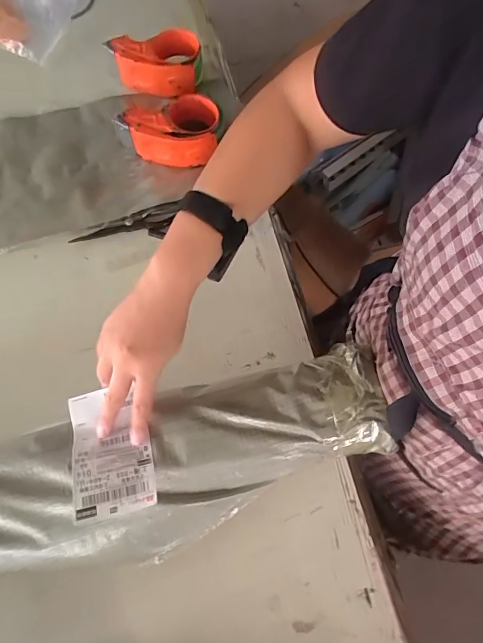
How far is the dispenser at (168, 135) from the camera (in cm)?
63.5
